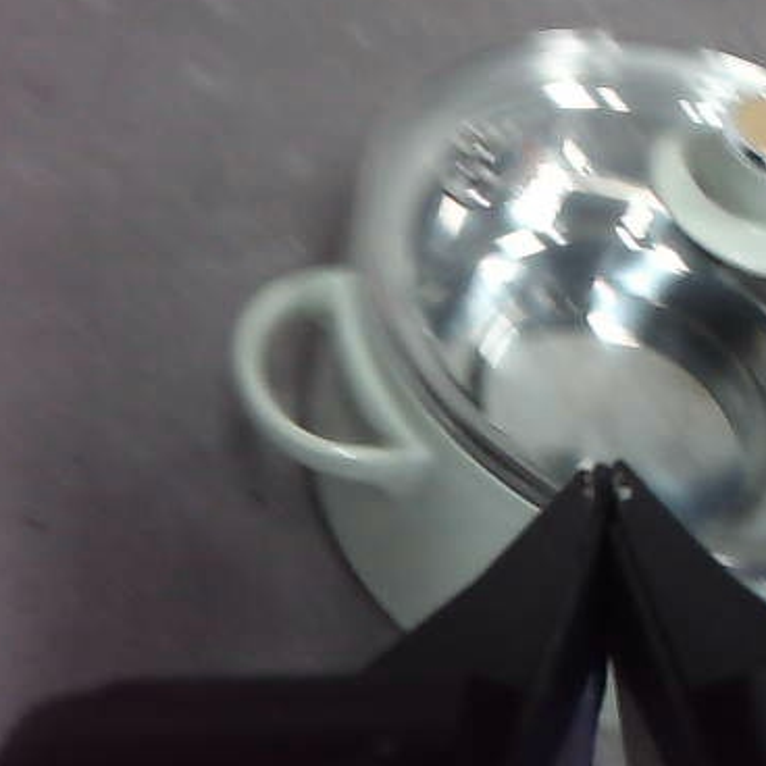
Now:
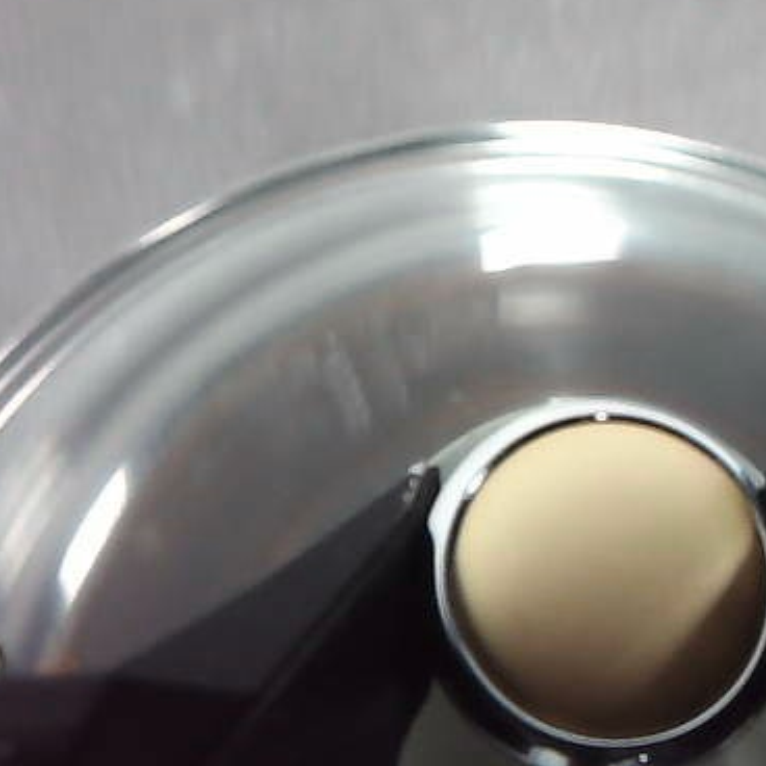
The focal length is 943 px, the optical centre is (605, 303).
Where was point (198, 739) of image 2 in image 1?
on the gripper
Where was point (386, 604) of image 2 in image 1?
on the gripper
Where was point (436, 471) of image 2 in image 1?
on the gripper
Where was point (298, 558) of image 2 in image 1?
on the gripper
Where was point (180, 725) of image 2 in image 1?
on the gripper
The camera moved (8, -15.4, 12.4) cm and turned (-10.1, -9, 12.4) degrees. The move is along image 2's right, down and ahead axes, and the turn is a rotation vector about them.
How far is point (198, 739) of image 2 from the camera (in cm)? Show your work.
In image 1: it moves with the camera, so can't triangulate
Estimated depth ≈ 6.5 cm
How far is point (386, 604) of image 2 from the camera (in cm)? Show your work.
In image 1: it moves with the camera, so can't triangulate
Estimated depth ≈ 9.9 cm
